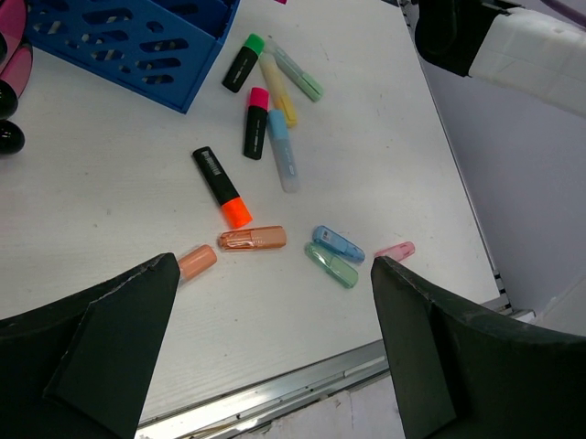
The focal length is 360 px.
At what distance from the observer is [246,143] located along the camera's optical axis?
0.467m

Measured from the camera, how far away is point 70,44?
36.8cm

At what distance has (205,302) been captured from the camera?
1.271ft

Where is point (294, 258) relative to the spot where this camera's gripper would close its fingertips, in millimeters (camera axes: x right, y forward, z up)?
(16, 312, -29)

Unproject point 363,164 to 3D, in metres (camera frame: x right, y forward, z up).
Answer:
(0.125, 0.583, 0.096)

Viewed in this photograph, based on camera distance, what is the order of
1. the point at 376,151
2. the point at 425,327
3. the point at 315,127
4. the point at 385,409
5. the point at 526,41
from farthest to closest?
1. the point at 376,151
2. the point at 315,127
3. the point at 385,409
4. the point at 526,41
5. the point at 425,327

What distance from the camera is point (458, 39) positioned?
31.4cm

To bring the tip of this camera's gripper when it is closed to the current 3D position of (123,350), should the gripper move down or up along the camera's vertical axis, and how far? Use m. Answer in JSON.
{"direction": "down", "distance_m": 0.020}

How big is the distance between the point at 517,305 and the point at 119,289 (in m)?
0.811

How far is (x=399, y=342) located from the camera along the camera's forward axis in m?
0.113

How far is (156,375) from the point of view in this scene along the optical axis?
0.341 metres

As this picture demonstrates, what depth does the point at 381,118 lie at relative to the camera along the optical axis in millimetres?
646

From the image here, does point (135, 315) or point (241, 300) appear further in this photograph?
point (241, 300)

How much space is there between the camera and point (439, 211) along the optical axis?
64.9cm

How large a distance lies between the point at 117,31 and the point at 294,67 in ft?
0.896

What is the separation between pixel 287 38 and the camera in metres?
0.579

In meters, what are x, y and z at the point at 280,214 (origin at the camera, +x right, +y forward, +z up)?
(-0.007, 0.471, 0.011)

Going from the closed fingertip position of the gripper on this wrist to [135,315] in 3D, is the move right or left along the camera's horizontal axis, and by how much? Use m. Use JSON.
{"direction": "left", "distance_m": 0.041}

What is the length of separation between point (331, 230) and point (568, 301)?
27.4cm

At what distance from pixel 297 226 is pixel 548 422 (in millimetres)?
427

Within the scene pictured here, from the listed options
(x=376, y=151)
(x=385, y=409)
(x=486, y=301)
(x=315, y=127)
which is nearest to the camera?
(x=385, y=409)

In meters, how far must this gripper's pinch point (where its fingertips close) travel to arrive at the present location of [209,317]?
0.261

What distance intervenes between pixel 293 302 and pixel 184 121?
25.9 cm

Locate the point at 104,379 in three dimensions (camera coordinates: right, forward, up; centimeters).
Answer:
(-4.7, 9.3, -4.1)

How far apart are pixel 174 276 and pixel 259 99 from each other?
0.390m

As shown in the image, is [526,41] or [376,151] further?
[376,151]

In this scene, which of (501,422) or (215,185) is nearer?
(501,422)
